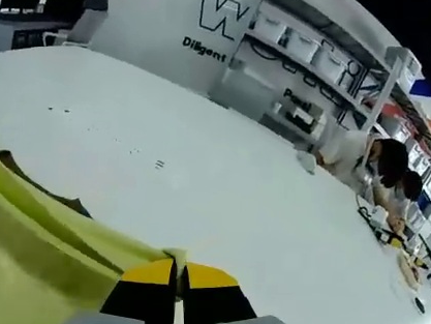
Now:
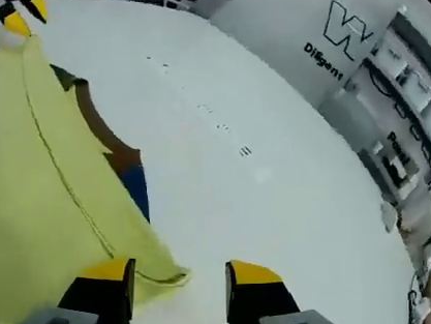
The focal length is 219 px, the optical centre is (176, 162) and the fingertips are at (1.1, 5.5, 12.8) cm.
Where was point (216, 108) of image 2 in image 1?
[123, 135]
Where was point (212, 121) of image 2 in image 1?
[124, 149]
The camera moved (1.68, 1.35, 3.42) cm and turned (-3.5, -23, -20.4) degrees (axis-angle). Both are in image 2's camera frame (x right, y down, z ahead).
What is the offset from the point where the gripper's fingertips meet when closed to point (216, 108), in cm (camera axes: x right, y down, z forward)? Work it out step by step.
Match in image 1: (123, 135)
Lens distortion: too large to triangulate
Estimated depth ~ 33.5 cm
Right of the camera ~ 6.4 cm
Down from the camera ~ -8.5 cm
Offset = (right, down, depth) - fingertips = (6.4, -8.5, 33.5) - (1.1, 5.5, 12.8) = (5.3, -14.0, 20.7) cm
Between the fingers? no
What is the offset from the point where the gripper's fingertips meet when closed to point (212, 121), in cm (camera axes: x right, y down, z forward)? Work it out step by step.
Match in image 1: (124, 149)
Lens distortion: small
With the camera's turn undone = (124, 149) rotated by (3.5, 23, 20.4) degrees = (222, 134)
Disparity in y = 134 - 121 = 13 px
Pixels from centre = 134 - 162 = -28 px
Depth = (focal length * move down - pixels from centre * move ahead) / disparity = (219 * 1.35 - (-28) * 3.42) / 13 = (295.65 - (-95.76)) / 13 = 391.41 / 13 = 30.1 cm
Right of the camera = (x - centre x) * depth / focal length = (212 - 176) * 30.1 / 219 = 4.9 cm
Down from the camera = (y - centre y) * depth / focal length = (121 - 162) * 30.1 / 219 = -5.6 cm
Offset = (right, down, depth) - fingertips = (4.9, -5.6, 30.1) - (1.1, 5.5, 12.8) = (3.8, -11.1, 17.3) cm
Between the fingers? no
